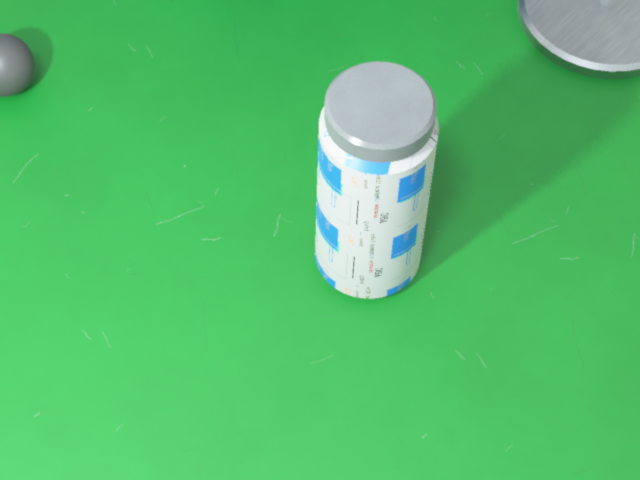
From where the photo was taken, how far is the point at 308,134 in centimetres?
91.5

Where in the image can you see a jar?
(374, 177)

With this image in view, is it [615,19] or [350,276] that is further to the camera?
[615,19]

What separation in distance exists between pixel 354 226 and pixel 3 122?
0.864ft

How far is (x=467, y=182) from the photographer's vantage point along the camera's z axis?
0.897 meters

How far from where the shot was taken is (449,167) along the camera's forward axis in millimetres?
903

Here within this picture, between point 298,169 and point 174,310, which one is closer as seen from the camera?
point 174,310

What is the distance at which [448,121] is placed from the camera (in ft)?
3.026

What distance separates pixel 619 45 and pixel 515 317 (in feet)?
0.695

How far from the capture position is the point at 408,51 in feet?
3.127

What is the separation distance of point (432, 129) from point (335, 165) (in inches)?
2.09

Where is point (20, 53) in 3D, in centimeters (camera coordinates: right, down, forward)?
(-18.6, -11.6, 90.1)

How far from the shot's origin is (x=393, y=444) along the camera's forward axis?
31.49 inches

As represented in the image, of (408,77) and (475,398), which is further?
(475,398)

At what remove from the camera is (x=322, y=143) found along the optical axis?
0.752 metres

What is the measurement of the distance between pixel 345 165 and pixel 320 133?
2.4cm

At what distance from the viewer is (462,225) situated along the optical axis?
0.879m

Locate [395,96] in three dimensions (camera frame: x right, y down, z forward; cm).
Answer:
(3.9, -7.3, 74.2)
